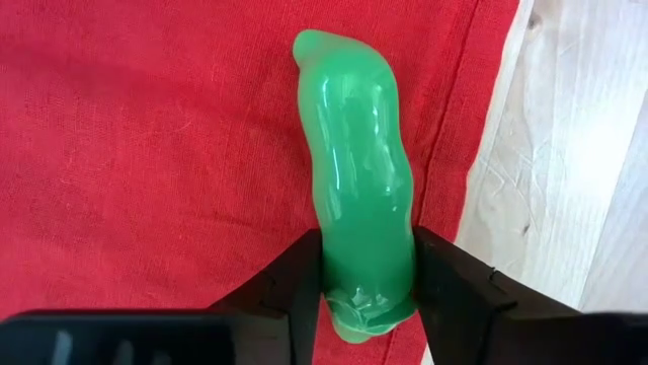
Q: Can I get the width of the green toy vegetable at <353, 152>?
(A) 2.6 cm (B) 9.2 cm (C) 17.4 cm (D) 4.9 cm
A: A
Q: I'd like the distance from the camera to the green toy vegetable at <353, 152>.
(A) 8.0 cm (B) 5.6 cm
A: A
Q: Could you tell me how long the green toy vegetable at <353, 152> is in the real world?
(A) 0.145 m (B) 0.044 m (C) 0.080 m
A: C
